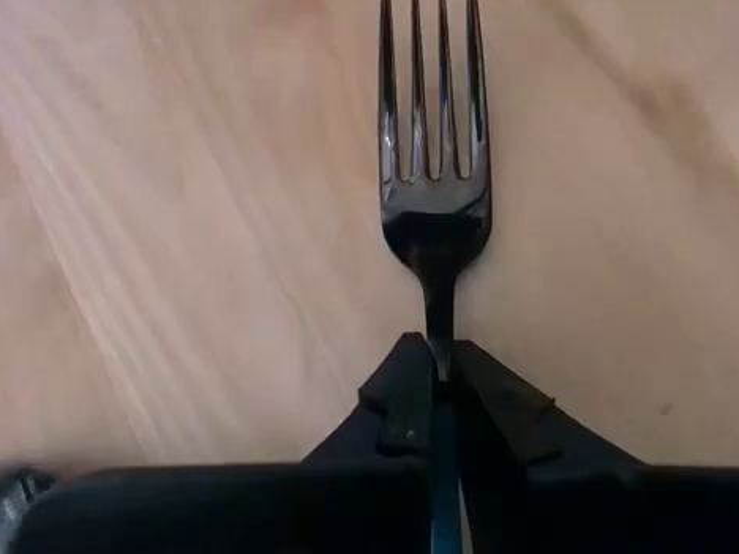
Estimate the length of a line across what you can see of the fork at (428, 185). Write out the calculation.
Actual span ~ 2.5 cm
Edges: (381, 187), (490, 183)
Span in the image = sqrt((490 - 381)**2 + (187 - 183)**2) = 109 px
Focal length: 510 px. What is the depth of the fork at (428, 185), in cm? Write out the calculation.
Distance = focal length * actual span / span in the image = 510 * 2.5 / 109 = 11.7 cm
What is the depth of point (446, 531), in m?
0.100
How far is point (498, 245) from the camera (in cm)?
11.7
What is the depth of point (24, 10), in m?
0.149
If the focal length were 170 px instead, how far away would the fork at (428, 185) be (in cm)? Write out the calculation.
Distance = focal length * actual span / span in the image = 170 * 2.5 / 109 = 3.9 cm
